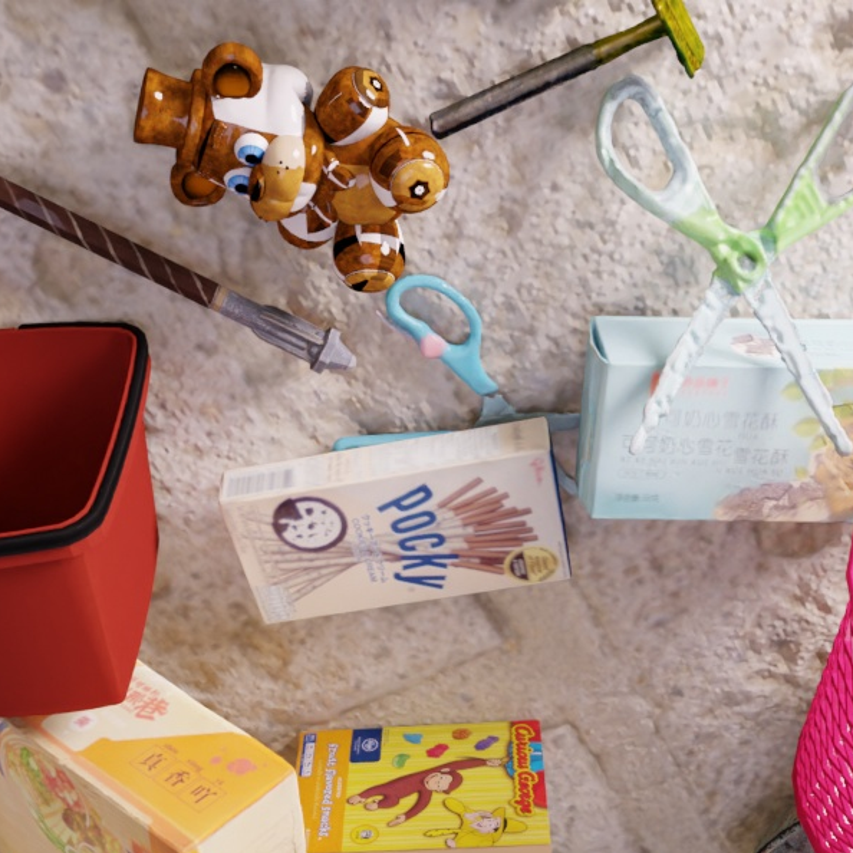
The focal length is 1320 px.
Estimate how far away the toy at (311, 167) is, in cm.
50.4
